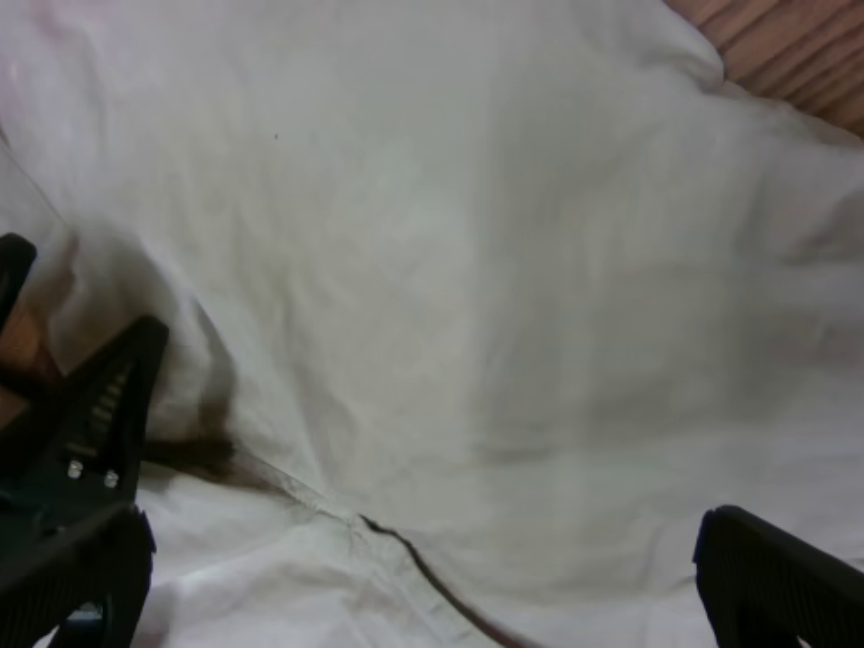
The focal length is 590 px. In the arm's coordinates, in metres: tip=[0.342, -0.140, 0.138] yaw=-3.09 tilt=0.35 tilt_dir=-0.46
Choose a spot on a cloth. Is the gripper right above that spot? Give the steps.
Cloth: at (569, 305)
Going straight down, the gripper lands at: (537, 318)
Error right in the picture ≈ 0.011 m
Error up in the picture ≈ 0.007 m
Picture right, in the arm's axes = (cos(yaw), sin(yaw)) = (cos(-3.09), sin(-3.09)) = (-0.999, -0.052)
Picture up, in the arm's axes = (-sin(yaw), cos(yaw)) = (0.052, -0.999)
Move = error right × picture right + error up × picture up = 0.011 × (-0.999, -0.052) + 0.007 × (0.052, -0.999) = (-0.011, -0.008) m
Target = tip + move = (0.342, -0.140) + (-0.011, -0.008) = (0.331, -0.148) m
Distance to move = √((-0.011)² + (-0.008)²) = 0.014 m
Lined up (within 0.02 m)? 0.014 < 0.02, so yes
